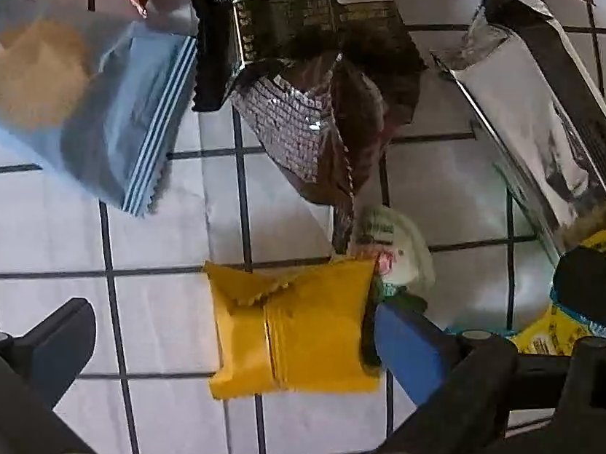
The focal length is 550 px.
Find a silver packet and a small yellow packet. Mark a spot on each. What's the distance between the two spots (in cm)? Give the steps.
Silver packet: at (541, 114), depth ~ 15.7 cm
Small yellow packet: at (293, 333), depth ~ 15.9 cm
Offset across the image ~ 10.6 cm
Depth offset = 15.9 - 15.7 = 0.2 cm
Distance = sqrt(offset across the image**2 + depth offset**2) = sqrt(10.6**2 + 0.2**2) = 10.6 cm
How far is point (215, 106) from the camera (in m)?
0.158
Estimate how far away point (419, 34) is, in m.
0.177
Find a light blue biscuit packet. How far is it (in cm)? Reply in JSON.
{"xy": [68, 99], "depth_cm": 16.5}
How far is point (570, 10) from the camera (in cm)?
17.5
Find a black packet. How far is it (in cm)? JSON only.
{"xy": [301, 4], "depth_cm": 14.7}
